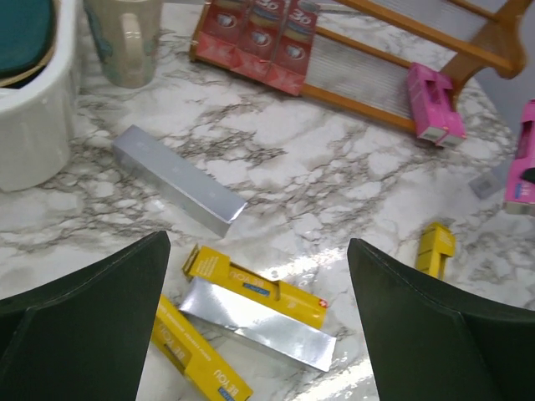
in this photo, which way does the pink box @ (519, 200) have to slide to end up at the red carton @ (287, 74): right or left?
left
Would a person carrying the red carton @ (287, 74) over to the yellow toothpaste @ (206, 263) have to move it toward the right or the left side of the photo?
left
Going by the image alone, is the silver box @ (147, 159) on the right or the left of the pink box @ (519, 200)?
left
For reaching the yellow toothpaste @ (206, 263), does the silver box @ (147, 159) go up or down in the picture?
down
Looking from the yellow toothpaste @ (206, 263) in the image, is the red carton @ (287, 74) up or down?
up
When the yellow toothpaste @ (206, 263) is moved to the pink box @ (519, 200), is the motion up or down in the image?
up
